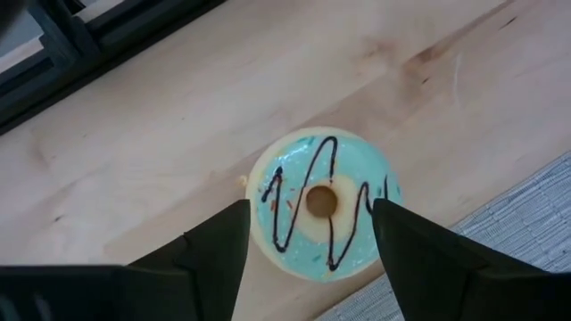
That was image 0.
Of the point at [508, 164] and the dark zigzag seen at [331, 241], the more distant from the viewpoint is the point at [508, 164].
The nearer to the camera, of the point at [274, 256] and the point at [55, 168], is the point at [274, 256].
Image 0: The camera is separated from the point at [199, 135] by 18.0 cm.
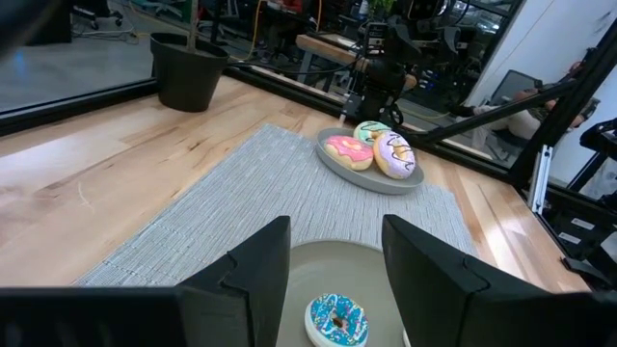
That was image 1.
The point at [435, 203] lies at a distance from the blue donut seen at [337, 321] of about 33.1 cm.
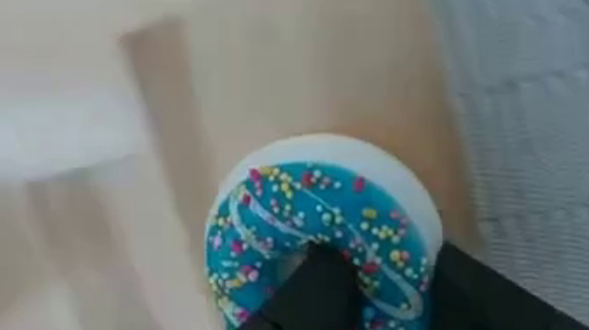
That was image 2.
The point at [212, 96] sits 12.2 cm from the camera.
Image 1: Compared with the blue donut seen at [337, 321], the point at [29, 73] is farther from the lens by 209.1 cm.
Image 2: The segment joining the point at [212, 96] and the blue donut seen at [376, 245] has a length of 5.0 cm.
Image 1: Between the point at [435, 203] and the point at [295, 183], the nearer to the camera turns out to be the point at [295, 183].
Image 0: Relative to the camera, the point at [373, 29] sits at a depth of 18.3 cm.
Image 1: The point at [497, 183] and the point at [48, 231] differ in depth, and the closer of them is the point at [48, 231].
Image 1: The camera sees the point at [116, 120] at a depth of 42.4 cm.
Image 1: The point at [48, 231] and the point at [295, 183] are 26.4 cm apart.
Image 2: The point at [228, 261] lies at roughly 10.9 cm from the camera.
